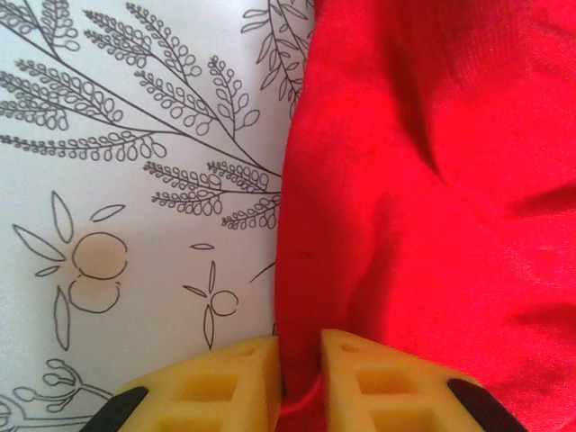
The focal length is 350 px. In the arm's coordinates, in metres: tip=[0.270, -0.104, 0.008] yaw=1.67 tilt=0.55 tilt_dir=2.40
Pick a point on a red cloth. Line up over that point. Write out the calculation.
Red cloth: pixel (427, 236)
Where the gripper would land: (297, 344)
Error right in the picture ≈ 0.036 m
Error up in the picture ≈ 0.029 m
Picture right, in the arm's axes = (cos(yaw), sin(yaw)) = (cos(1.67), sin(1.67)) = (-0.099, 0.995)
Picture up, in the arm's axes = (-sin(yaw), cos(yaw)) = (-0.995, -0.099)
Move = error right * picture right + error up * picture up = 0.036 * (-0.099, 0.995) + 0.029 * (-0.995, -0.099) = (-0.032, 0.033) m
Goal = tip + move = (0.270, -0.104) + (-0.032, 0.033) = (0.238, -0.071) m
Distance to move = sqrt((-0.032)^2 + 0.033^2) = 0.046 m
Lined up to begin with (within 0.02 m)? 0.046 >= 0.02, so no
